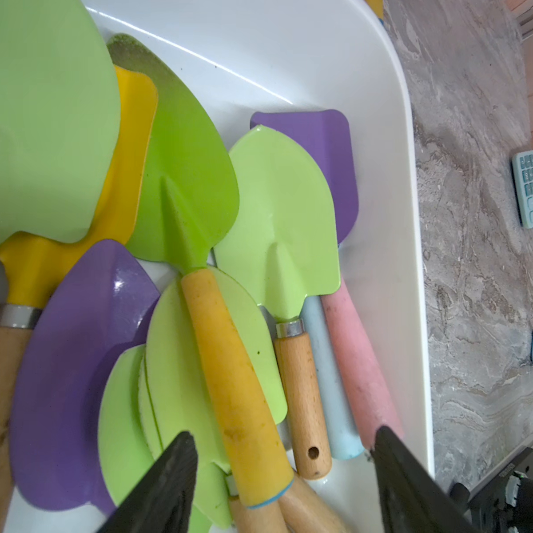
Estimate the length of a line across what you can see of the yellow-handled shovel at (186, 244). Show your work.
Real span ≈ 18.1 cm
Endpoints: (150, 52), (228, 458)
Span in the image = √((228 - 150)² + (458 - 52)²) = 413 px
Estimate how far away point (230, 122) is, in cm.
18.4
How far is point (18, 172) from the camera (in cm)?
11.1
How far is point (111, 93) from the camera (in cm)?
13.1
